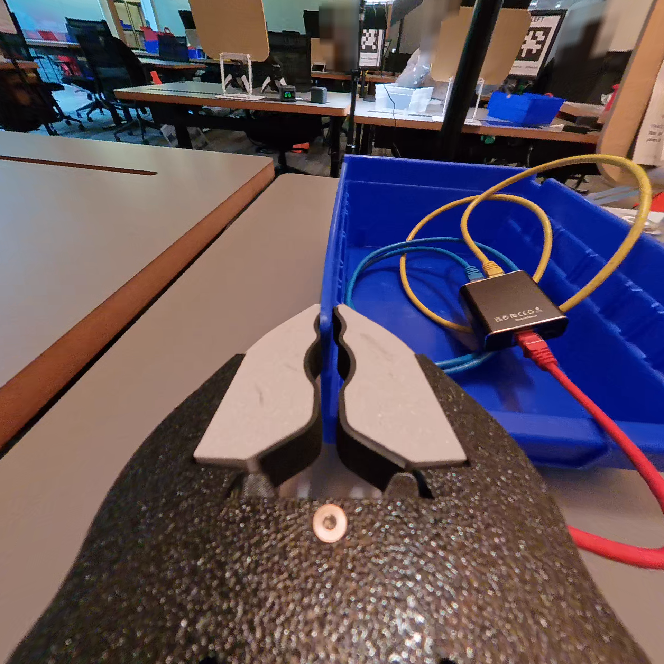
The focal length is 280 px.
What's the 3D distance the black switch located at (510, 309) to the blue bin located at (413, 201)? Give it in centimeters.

19.1 cm

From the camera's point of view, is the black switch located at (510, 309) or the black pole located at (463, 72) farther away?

the black pole

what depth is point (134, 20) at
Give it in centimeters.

493.4 cm

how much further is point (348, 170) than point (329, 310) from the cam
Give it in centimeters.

19.5 cm

